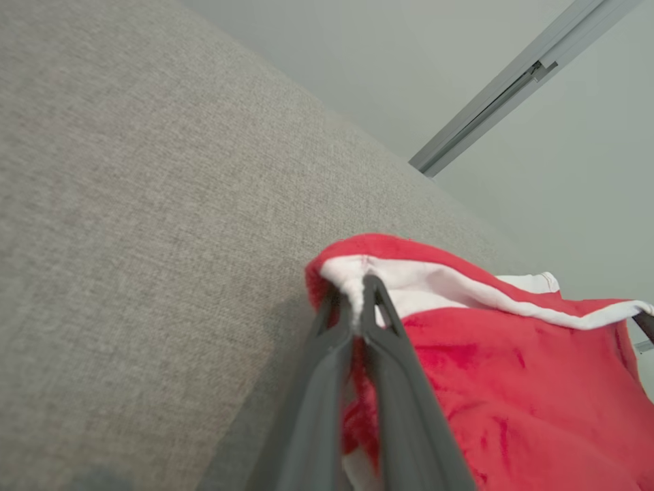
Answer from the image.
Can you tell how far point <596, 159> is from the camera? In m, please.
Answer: Roughly 0.556 metres from the viewpoint.
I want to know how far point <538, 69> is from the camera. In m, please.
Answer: Approximately 0.474 metres.
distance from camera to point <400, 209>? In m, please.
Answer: 0.224 metres or so.
